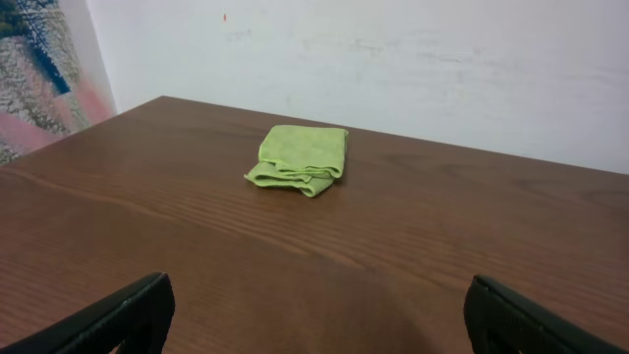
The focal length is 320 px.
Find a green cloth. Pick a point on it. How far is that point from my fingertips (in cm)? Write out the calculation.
Where the fingertips would meet: at (314, 290), depth ≈ 9.5 cm
Green cloth: at (302, 150), depth ≈ 45.1 cm
Forward = object depth - fingertip depth = 45.1 - 9.5 = 35.6 cm
Right of the fingertips ≈ -2.0 cm
Down from the fingertips ≈ -7.1 cm
Total distance = sqrt(forward^2 + right^2 + down^2) = sqrt(35.6^2 + (-2.0)^2 + (-7.1)^2) = 36.4 cm
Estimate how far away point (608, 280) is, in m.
0.330
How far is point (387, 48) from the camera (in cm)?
56.8
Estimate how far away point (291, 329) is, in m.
0.265
